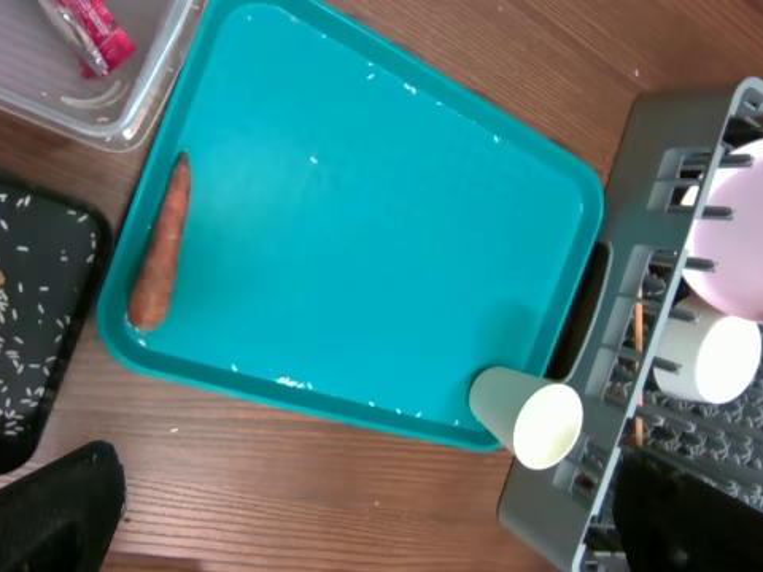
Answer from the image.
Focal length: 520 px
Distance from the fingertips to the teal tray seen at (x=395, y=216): 36.5 centimetres.
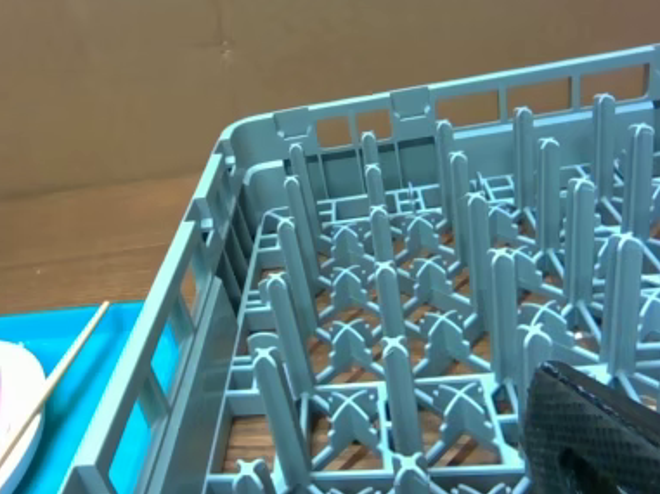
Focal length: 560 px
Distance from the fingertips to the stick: 31.1 centimetres.
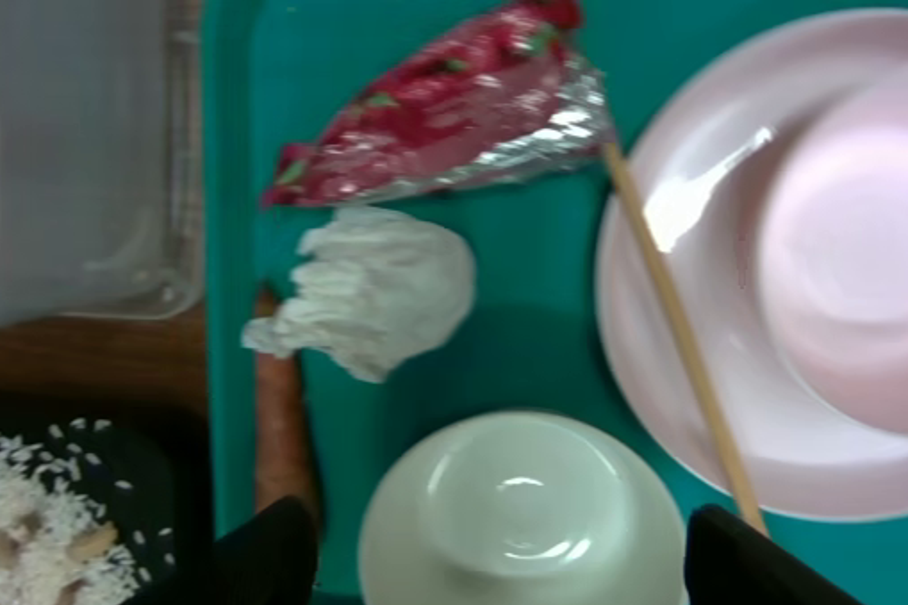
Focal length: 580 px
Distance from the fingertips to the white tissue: 13.0 centimetres.
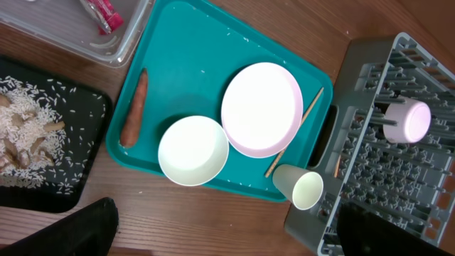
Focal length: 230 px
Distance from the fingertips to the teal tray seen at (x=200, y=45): 35.5 centimetres.
